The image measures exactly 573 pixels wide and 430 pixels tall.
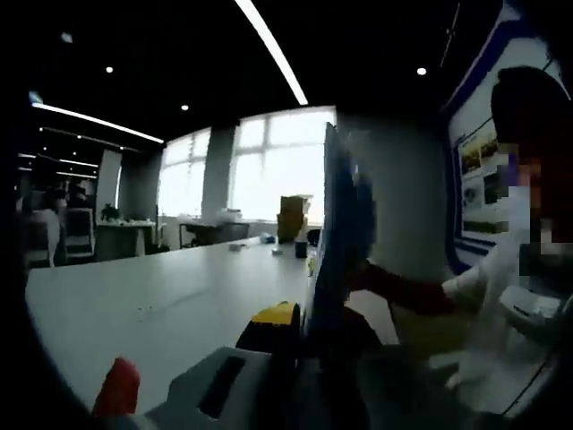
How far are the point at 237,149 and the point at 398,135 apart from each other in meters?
2.600

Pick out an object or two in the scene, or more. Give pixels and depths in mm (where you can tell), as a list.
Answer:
- long white table (134,305)
- cardboard box (292,215): 1770 mm

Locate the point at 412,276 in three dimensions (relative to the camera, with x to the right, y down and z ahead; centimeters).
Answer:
(150.2, 83.5, 219.7)

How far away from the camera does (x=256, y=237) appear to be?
6.519 feet

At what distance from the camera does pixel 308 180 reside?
2.638 m

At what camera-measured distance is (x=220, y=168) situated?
9.902 feet

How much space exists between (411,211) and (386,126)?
1261 mm

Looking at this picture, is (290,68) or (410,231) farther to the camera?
(410,231)

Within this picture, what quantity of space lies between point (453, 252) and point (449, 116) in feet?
5.571

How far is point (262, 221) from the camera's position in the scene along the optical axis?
274.6cm

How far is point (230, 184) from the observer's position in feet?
9.676

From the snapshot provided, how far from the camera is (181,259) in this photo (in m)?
0.847

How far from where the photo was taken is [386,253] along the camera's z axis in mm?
2318

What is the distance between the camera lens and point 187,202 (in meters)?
3.257

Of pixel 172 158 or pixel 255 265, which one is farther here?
pixel 172 158

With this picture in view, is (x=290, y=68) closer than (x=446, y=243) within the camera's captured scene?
Yes

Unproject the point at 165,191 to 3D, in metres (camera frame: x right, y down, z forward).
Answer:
(-3.218, -0.570, 3.504)

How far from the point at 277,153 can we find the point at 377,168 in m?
1.502
